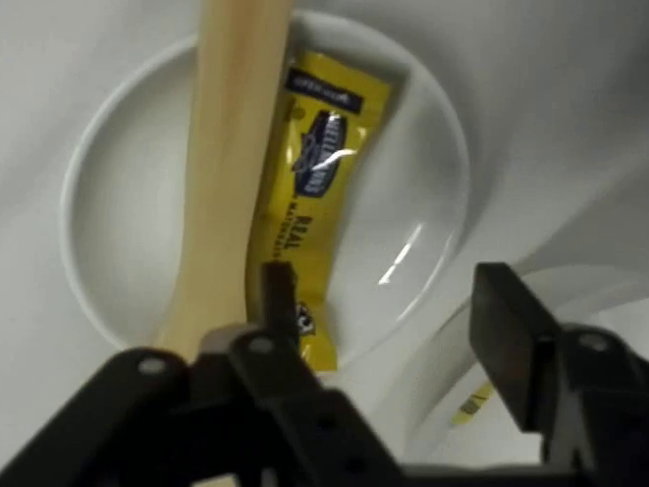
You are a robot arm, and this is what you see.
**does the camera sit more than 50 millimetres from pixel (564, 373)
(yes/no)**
Yes.

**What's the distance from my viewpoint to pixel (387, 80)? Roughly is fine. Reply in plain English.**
Depth: 204 millimetres.

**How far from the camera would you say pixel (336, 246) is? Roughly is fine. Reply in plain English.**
It's about 231 millimetres away.

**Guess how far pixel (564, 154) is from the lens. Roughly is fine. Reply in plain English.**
Somewhere near 252 millimetres.

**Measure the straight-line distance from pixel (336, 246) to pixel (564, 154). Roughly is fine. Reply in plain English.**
86 millimetres

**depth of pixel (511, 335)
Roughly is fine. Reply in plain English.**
Maybe 152 millimetres.

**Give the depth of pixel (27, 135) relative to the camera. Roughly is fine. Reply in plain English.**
The depth is 193 millimetres.

